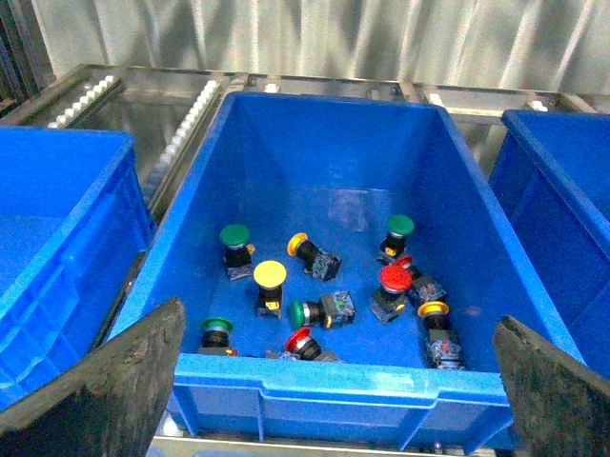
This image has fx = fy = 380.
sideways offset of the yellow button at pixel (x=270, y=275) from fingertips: 0.051 m left.
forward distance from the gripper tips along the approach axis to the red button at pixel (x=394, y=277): 0.303 m.
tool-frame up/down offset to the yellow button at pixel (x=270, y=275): 0.207 m down.
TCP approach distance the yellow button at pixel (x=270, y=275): 0.300 m.
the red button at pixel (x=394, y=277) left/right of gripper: Right.
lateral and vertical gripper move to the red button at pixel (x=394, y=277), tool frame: 0.102 m right; 0.212 m down.
